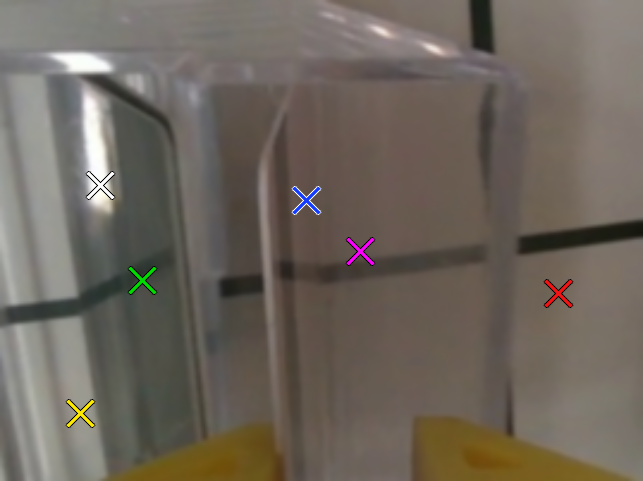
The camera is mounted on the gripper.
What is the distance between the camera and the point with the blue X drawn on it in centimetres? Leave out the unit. 14.4
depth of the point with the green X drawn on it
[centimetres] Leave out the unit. 15.1
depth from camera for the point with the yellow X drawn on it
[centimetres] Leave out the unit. 16.5
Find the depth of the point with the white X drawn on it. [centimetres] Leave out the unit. 14.4
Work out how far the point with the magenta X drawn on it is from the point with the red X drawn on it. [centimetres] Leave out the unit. 4.2
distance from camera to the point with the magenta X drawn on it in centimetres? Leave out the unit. 14.9
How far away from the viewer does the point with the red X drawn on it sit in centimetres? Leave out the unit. 15.9
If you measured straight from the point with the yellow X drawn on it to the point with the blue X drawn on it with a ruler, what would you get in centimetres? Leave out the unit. 6.6
